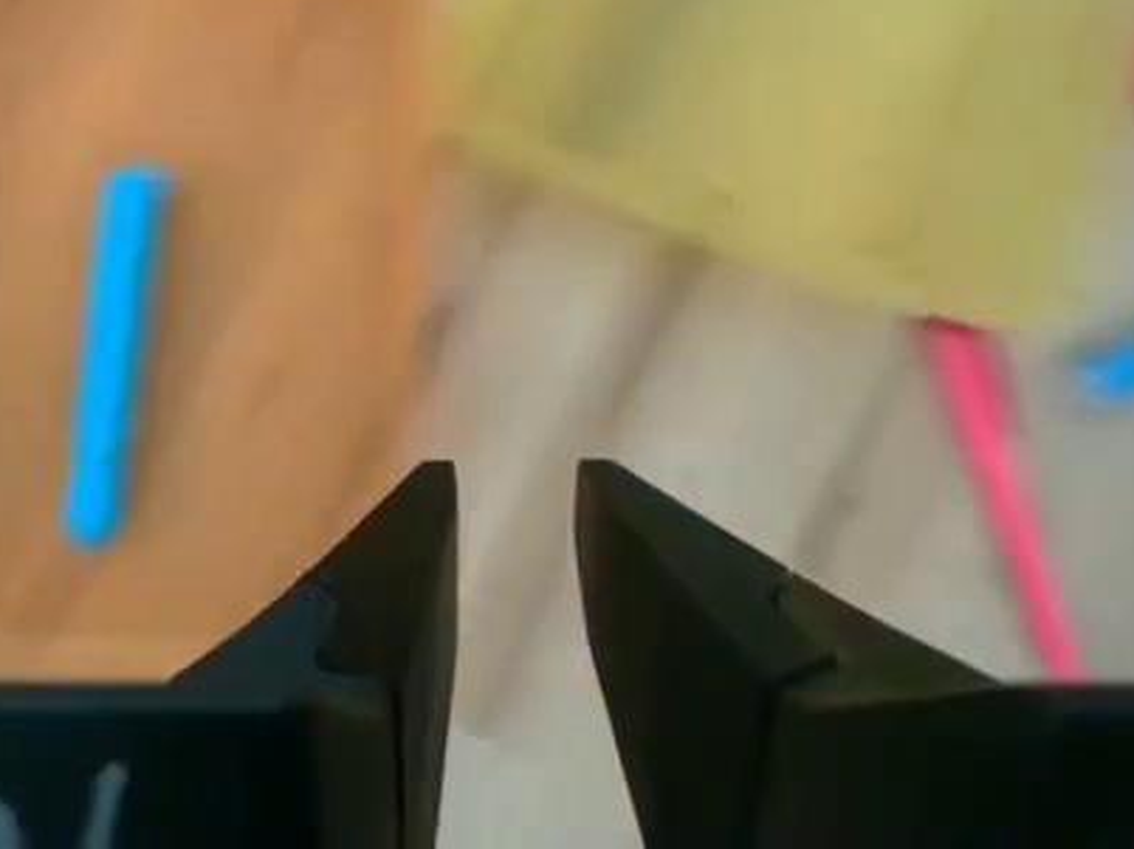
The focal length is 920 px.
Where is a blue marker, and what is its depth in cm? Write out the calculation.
Location: (133, 201)
Edge pixels: (86, 549), (141, 166)
Apparent size = √((141 - 86)² + (549 - 166)²) = 387 px
Real size ≈ 12.2 cm
Depth = focal length · real size / apparent size = 920 · 12.2 / 387 = 29.0 cm
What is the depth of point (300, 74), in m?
0.304
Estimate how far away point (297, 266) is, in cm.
30.3
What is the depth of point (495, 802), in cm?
30.5
